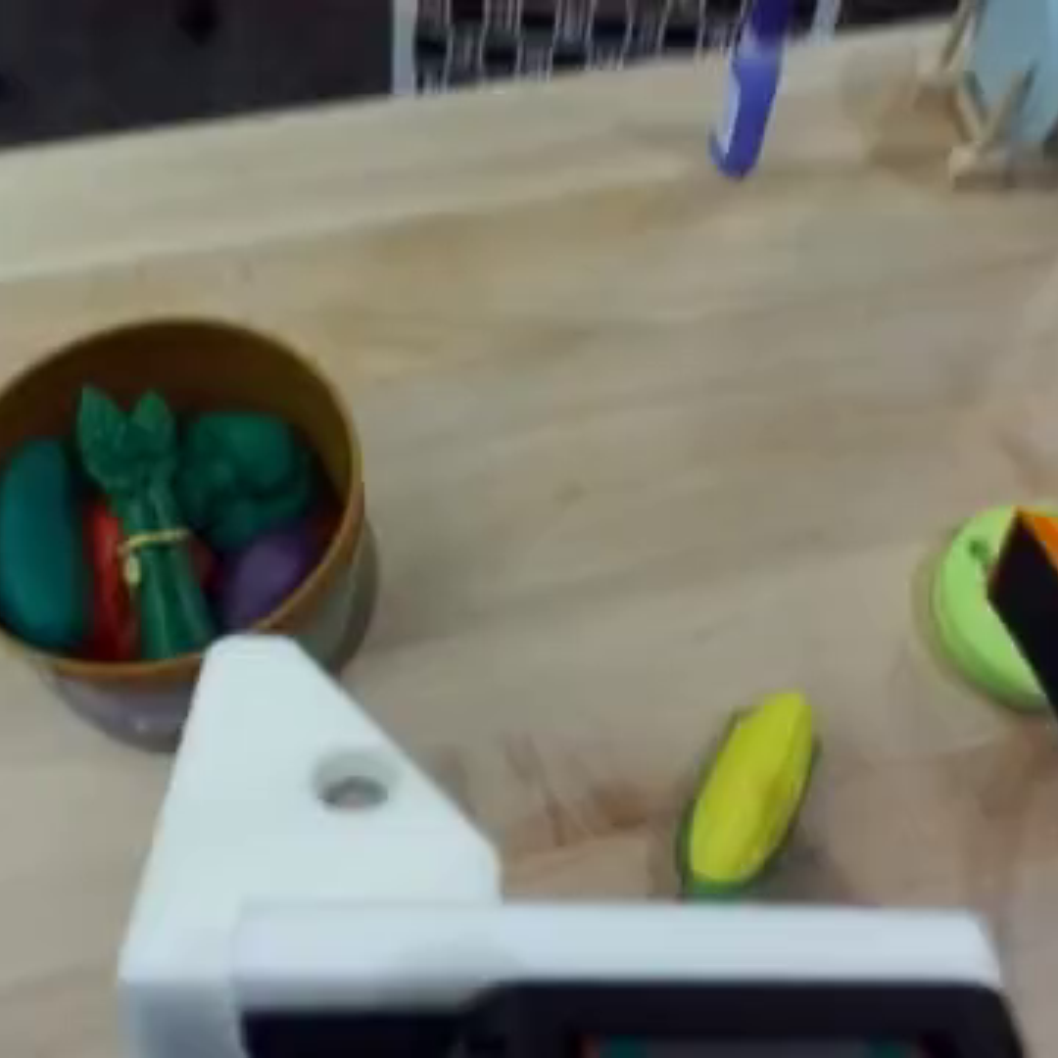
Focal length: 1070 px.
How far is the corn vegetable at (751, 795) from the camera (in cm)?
38.4
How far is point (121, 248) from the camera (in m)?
0.588
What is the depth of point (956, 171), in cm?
63.4
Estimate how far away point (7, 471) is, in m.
0.395
